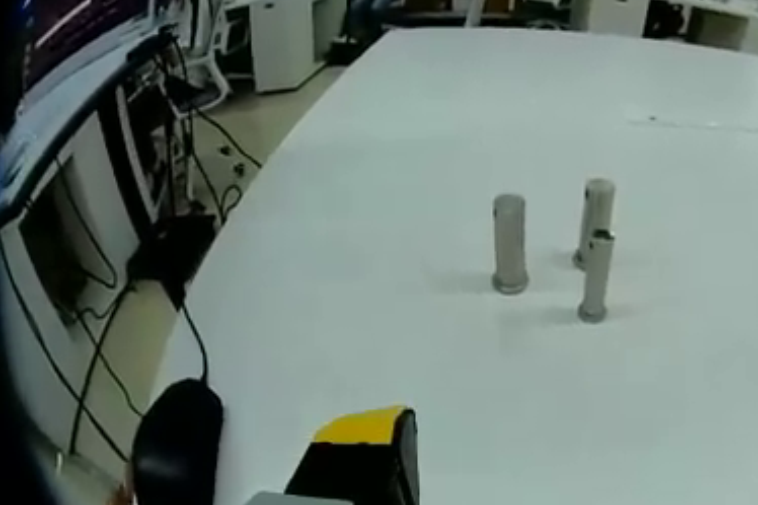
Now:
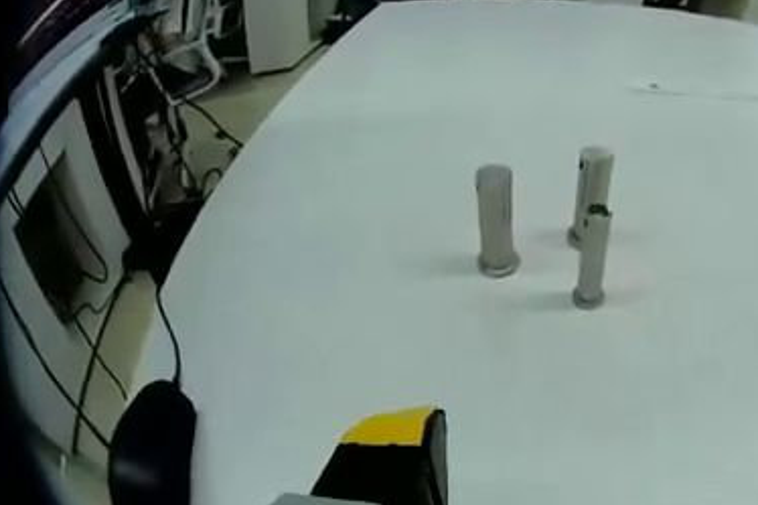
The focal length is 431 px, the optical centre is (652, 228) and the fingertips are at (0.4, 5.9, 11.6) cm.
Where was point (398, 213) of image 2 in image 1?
[415, 235]
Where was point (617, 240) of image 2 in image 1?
[618, 261]
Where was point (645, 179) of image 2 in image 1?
[646, 206]
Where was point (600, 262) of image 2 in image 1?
[603, 281]
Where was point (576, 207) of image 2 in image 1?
[582, 232]
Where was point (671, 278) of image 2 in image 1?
[668, 297]
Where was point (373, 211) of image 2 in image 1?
[391, 232]
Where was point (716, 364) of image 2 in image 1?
[709, 373]
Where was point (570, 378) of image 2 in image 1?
[575, 384]
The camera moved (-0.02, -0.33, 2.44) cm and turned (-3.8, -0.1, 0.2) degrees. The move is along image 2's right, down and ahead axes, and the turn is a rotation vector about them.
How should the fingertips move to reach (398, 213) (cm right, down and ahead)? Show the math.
Same point in image 1: (415, 235)
Lens distortion: too large to triangulate
Depth by eye ≈ 26.4 cm
Right of the camera ≈ -17.8 cm
Down from the camera ≈ -1.0 cm
Offset = (right, down, depth) - fingertips = (-17.8, -1.0, 26.4) - (0.4, 5.9, 11.6) = (-18.2, -6.9, 14.8) cm
Would the fingertips close on that exact spot? no
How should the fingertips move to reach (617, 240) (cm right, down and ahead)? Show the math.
Same point in image 1: (618, 261)
Lens distortion: small
With the camera's turn undone = (618, 261) rotated by (3.8, 0.1, -0.2) degrees = (619, 232)
Shift in y = 232 - 240 = -8 px, too small to triangulate
Depth by eye ≈ 29.0 cm
Right of the camera = (x - centre x) * depth / focal length = (617 - 652) * 29.0 / 431 = -2.4 cm
Down from the camera = (y - centre y) * depth / focal length = (240 - 228) * 29.0 / 431 = 0.8 cm
Offset = (right, down, depth) - fingertips = (-2.4, 0.8, 29.0) - (0.4, 5.9, 11.6) = (-2.8, -5.1, 17.4) cm
Would the fingertips close on that exact spot? no
